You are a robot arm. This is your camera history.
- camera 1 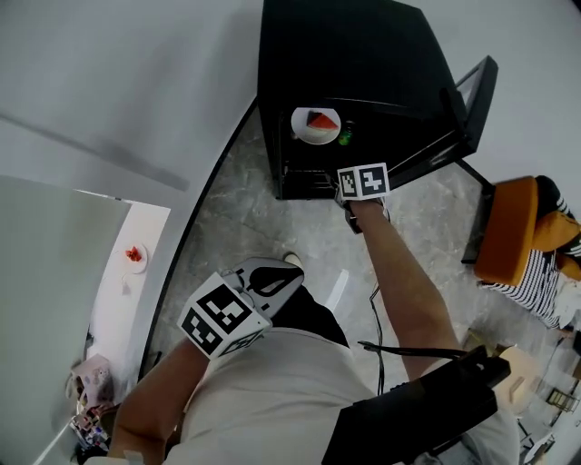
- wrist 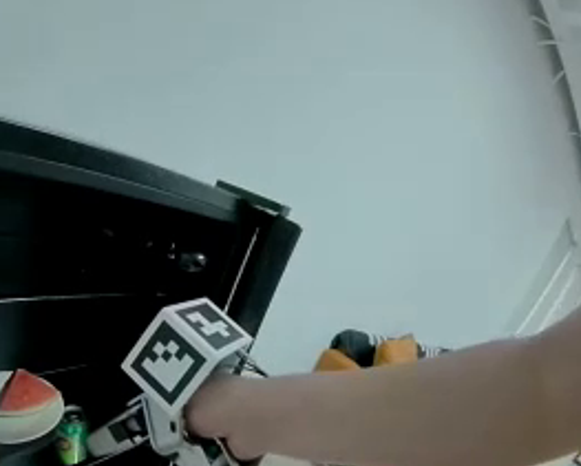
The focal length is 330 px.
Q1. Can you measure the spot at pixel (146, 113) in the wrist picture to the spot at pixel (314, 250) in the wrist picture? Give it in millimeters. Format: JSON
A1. {"value_mm": 766}

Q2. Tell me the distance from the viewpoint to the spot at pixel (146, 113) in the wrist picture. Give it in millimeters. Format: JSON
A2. {"value_mm": 909}

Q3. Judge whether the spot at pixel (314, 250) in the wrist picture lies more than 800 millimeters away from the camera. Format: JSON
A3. {"value": true}

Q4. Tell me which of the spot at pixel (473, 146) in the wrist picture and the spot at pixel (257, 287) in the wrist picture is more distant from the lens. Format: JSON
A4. {"value": "spot at pixel (473, 146) in the wrist picture"}

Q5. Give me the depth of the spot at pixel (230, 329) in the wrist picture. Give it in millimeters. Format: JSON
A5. {"value_mm": 288}

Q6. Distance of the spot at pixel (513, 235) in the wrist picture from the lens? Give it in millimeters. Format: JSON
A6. {"value_mm": 2222}

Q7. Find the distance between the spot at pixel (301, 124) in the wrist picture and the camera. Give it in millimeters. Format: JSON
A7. {"value_mm": 1143}

